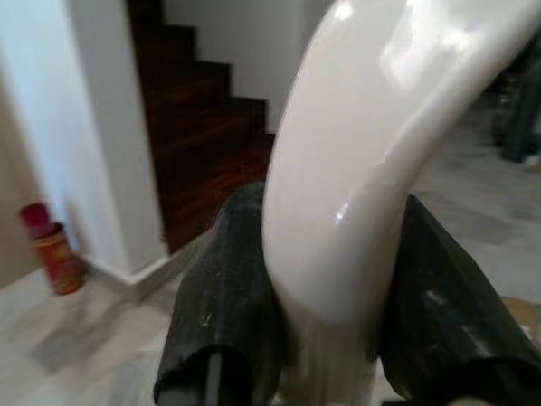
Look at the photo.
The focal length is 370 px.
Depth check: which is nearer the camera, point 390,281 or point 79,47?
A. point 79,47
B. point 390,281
B
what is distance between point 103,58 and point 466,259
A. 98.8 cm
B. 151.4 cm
A
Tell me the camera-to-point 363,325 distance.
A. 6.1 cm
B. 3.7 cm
A
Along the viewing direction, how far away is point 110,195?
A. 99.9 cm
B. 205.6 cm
A
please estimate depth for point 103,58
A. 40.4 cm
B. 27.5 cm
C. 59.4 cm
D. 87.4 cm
D
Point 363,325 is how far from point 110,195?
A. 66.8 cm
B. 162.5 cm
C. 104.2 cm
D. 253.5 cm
C
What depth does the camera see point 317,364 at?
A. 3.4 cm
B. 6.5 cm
B
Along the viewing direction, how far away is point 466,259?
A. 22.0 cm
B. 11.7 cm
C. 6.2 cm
C
